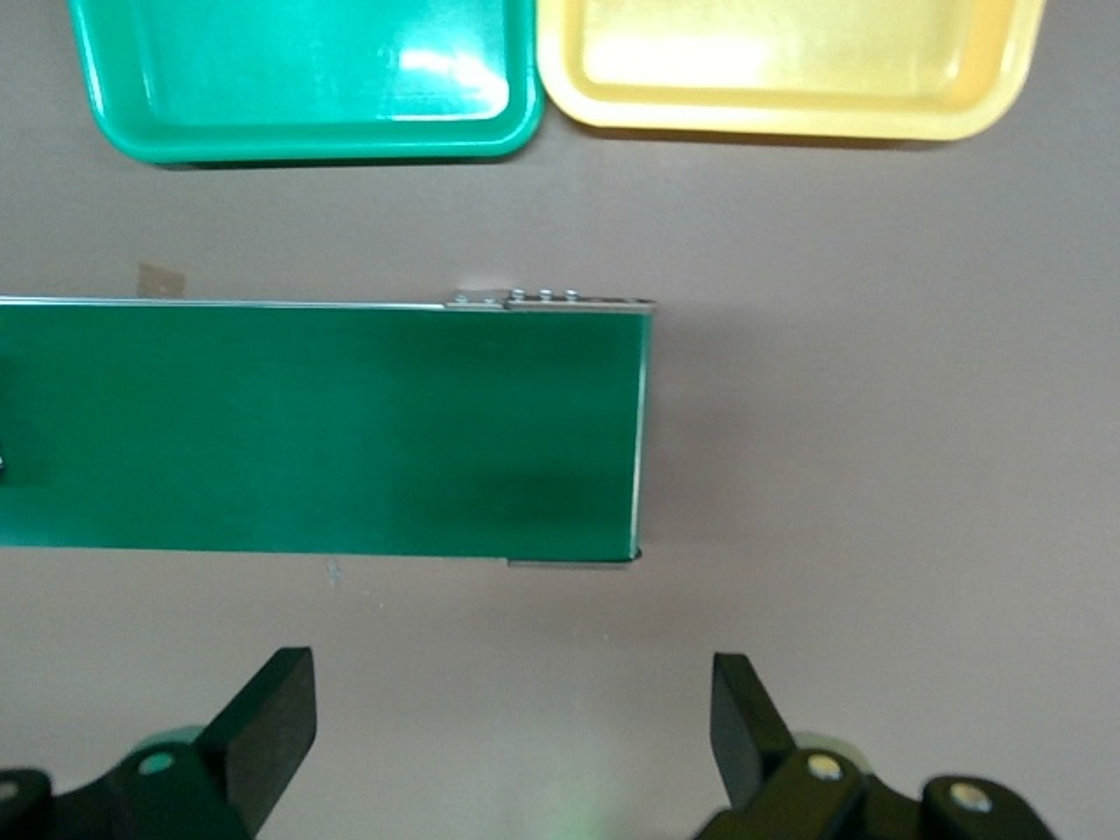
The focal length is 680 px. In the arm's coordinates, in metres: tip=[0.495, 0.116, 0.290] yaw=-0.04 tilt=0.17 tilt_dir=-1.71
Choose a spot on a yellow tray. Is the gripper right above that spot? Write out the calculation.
Yellow tray: pixel (826, 69)
Where the gripper would land: (547, 416)
Error right in the image: about 0.162 m
Error up in the image: about 0.191 m
Image right, in the arm's axes = (cos(yaw), sin(yaw)) = (cos(-0.04), sin(-0.04)) = (0.999, -0.040)
Image up, in the arm's axes = (-sin(yaw), cos(yaw)) = (0.040, 0.999)
Move = error right * image right + error up * image up = 0.162 * (0.999, -0.040) + 0.191 * (0.040, 0.999) = (0.169, 0.184) m
Goal = tip + move = (0.495, 0.116) + (0.169, 0.184) = (0.664, 0.300) m
Length of the move = sqrt(0.169^2 + 0.184^2) = 0.250 m
Lined up (within 0.02 m)? 0.250 >= 0.02, so no
